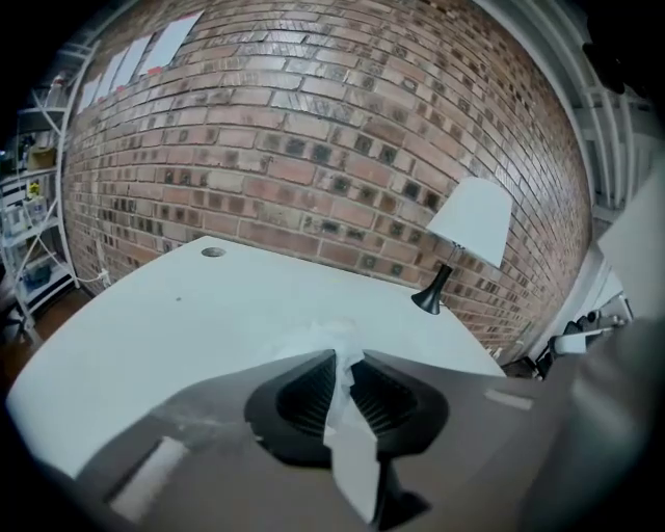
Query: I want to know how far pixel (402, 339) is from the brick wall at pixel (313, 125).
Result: 53.1 centimetres.
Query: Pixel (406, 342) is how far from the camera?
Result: 26.6 centimetres.
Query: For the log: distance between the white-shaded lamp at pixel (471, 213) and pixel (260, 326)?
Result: 45.4 centimetres.
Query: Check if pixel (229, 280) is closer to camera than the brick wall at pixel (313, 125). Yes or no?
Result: Yes.
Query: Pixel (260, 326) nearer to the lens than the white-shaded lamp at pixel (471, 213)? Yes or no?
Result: Yes.
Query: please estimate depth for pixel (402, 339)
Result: 27.1 centimetres.
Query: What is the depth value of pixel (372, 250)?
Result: 46.5 centimetres.
